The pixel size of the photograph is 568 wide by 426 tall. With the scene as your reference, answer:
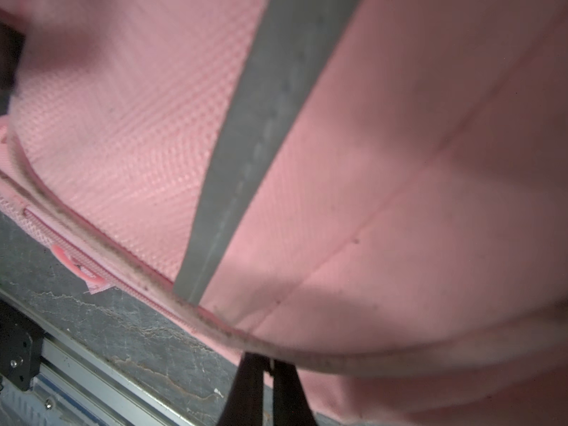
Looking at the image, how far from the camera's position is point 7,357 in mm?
235

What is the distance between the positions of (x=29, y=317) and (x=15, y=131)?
0.288 m

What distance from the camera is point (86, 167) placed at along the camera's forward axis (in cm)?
6.3

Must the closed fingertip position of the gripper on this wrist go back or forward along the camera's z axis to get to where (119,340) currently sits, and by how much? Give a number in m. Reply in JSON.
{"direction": "forward", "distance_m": 0.112}

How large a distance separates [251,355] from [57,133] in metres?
0.084

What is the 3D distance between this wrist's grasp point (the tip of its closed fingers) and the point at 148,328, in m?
0.154

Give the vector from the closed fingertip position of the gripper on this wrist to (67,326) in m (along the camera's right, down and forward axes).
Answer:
(-0.207, 0.055, 0.128)

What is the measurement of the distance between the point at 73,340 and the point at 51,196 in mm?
235

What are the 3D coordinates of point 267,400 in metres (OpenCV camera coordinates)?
(-0.012, 0.127, 0.172)

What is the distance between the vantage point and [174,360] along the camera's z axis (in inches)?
7.56

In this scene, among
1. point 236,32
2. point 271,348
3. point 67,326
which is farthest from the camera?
point 67,326

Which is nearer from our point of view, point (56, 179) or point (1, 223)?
point (56, 179)

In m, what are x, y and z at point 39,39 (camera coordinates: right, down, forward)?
(-0.062, -0.041, 0.056)

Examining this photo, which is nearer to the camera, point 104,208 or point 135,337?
point 104,208

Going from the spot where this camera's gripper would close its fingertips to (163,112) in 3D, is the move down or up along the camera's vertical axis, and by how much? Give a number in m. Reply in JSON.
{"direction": "up", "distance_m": 0.072}

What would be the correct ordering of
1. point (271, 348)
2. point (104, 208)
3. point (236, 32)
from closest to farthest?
point (236, 32), point (104, 208), point (271, 348)

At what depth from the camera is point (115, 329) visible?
20.5 centimetres

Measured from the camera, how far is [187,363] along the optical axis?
0.189m

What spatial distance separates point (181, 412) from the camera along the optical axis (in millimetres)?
196

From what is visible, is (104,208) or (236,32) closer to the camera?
(236,32)

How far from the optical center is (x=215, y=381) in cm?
18.4

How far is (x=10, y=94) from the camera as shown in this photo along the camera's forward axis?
59mm

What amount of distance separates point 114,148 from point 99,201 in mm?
18

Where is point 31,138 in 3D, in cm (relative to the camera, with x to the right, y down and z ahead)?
(-7.4, -2.1, 6.5)

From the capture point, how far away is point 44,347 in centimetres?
23.5

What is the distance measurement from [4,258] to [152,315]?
199 millimetres
